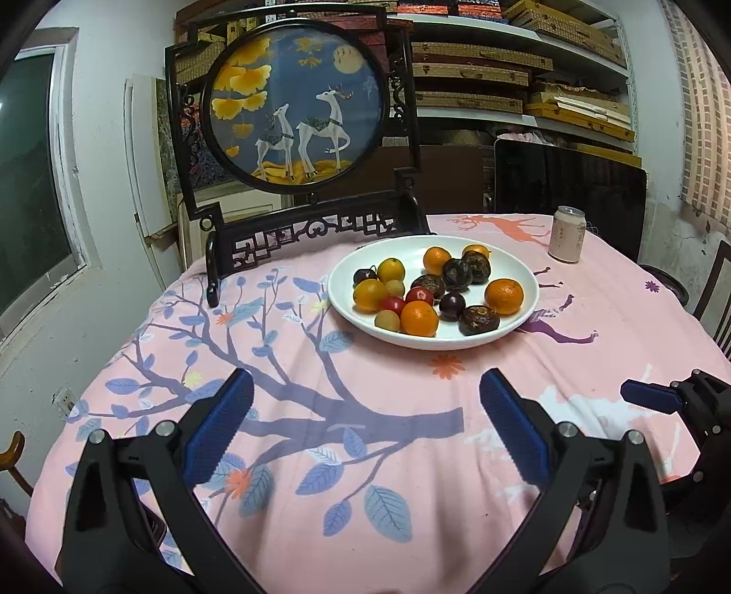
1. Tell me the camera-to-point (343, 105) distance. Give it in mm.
383
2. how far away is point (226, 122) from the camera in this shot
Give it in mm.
322
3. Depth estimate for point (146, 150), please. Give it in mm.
921
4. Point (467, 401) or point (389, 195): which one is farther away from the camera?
point (389, 195)
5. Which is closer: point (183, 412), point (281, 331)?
point (183, 412)
